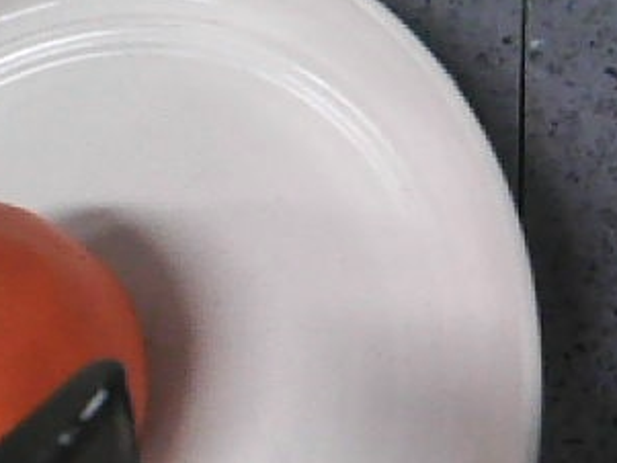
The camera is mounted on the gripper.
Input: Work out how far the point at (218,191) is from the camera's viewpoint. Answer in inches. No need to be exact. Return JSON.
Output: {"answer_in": 9}
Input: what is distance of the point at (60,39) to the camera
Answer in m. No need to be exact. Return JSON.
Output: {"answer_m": 0.23}
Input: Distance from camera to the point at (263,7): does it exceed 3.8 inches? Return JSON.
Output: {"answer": true}
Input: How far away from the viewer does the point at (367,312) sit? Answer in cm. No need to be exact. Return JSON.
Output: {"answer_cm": 20}
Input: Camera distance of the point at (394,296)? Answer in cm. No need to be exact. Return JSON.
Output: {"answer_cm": 19}
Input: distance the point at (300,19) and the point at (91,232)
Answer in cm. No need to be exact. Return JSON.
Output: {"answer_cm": 7}
